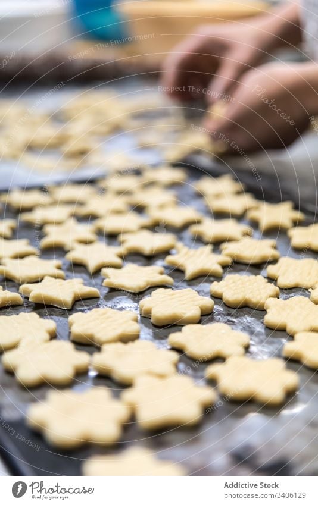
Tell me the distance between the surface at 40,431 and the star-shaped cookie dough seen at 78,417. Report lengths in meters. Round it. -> 0.02
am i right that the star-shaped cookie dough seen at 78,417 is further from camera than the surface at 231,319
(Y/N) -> N
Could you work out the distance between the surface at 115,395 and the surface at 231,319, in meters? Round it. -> 0.11
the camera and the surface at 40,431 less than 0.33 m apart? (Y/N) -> N
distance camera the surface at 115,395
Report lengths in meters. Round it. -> 0.46
